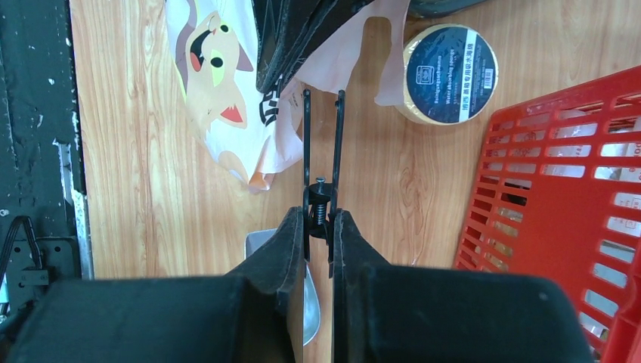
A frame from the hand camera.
(1) Tell me how far into the scene point 390,163 sits, measured from the camera. Answer in a sentence.
Solution: I'd estimate 37.7 cm.
(2) At what distance from the camera does point 72,229 appear? Tell me briefly.
Solution: Estimated at 35.7 cm.
(3) What distance separates point 134,147 from the camera? Tell me briefly.
Solution: 35.0 cm or so.
(4) Work out how far point 455,29 is from the camera's viewpoint. Tell me briefly.
Solution: 32.0 cm or so.
